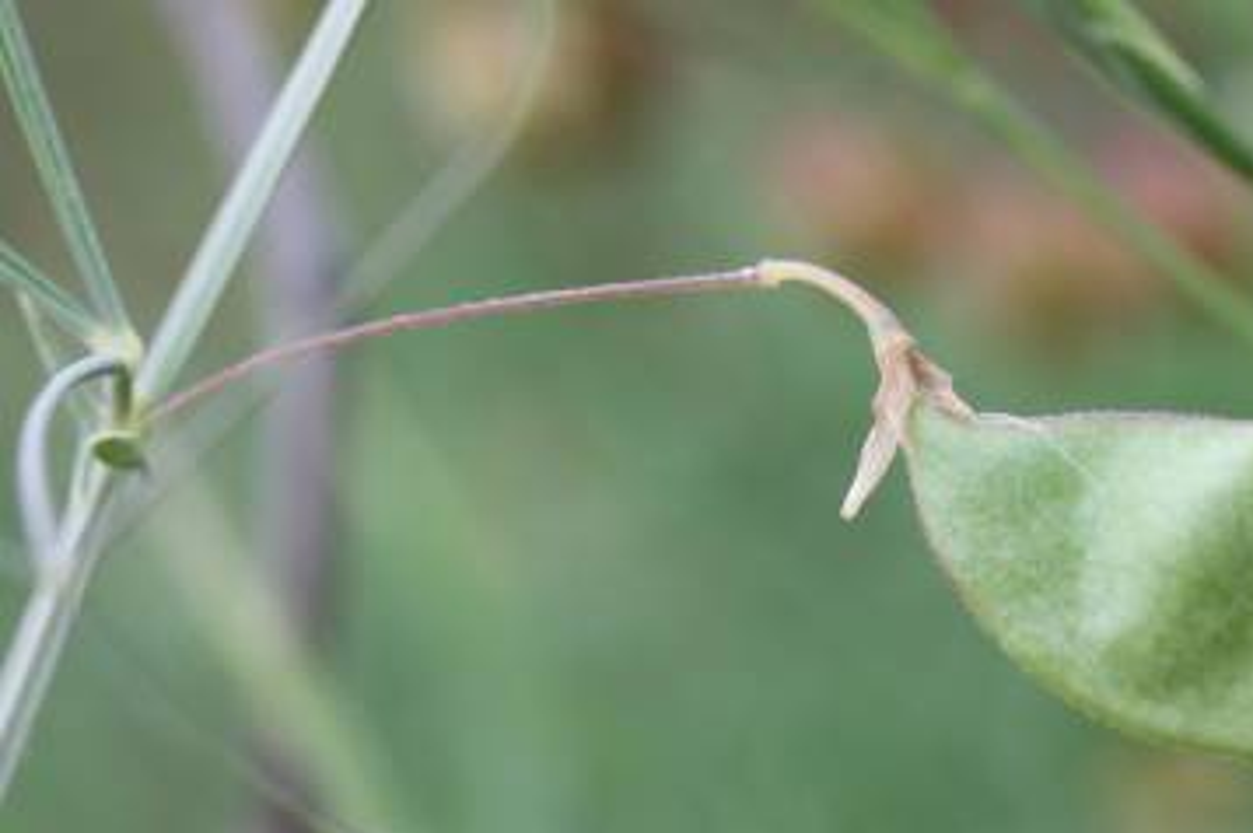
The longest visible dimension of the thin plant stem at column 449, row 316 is 2.1 centimetres.
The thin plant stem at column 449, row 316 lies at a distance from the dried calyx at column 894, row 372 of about 1.5 centimetres.
